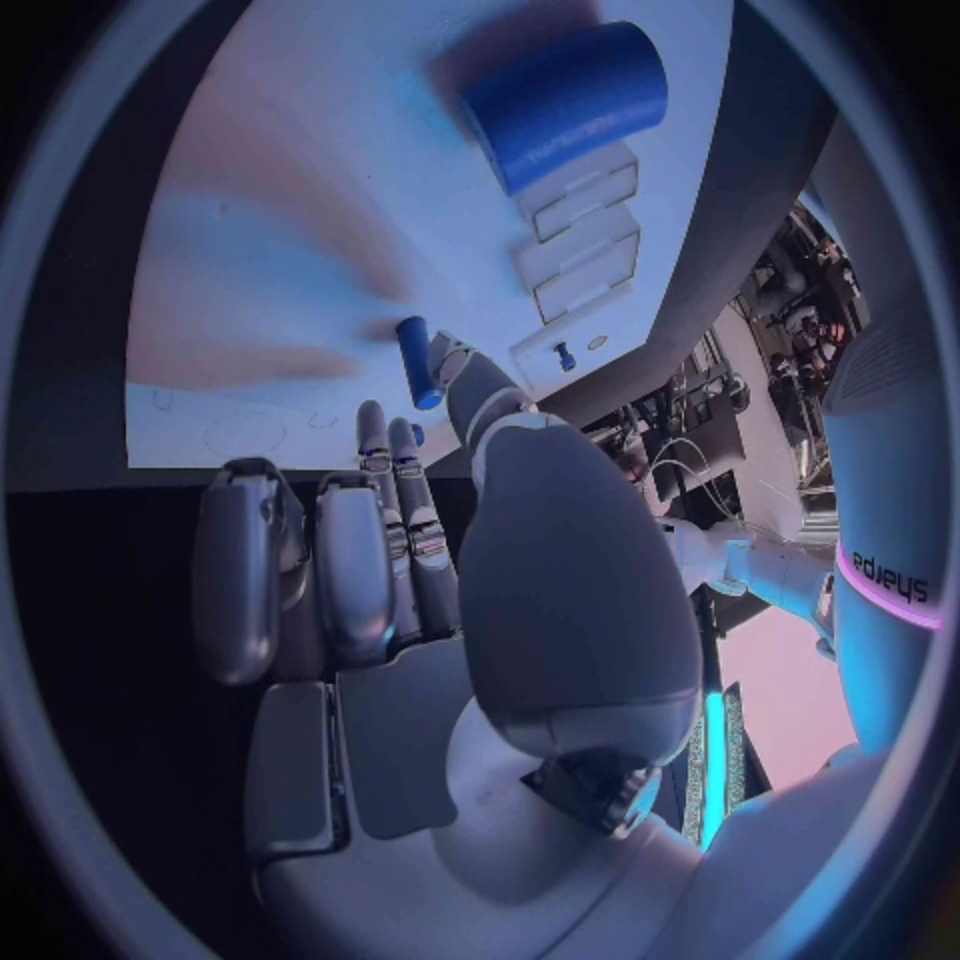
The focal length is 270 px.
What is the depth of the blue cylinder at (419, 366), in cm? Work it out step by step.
Physical size ≈ 4.4 cm
Edges: (408, 319), (430, 408)
Size in pixels = √((430 - 408)² + (408 - 319)²) = 92 px
Depth = focal length × physical size / size in pixels = 270 × 4.4 / 92 = 12.9 cm
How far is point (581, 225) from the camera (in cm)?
10.3
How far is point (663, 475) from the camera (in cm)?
128.1
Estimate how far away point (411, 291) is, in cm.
12.6
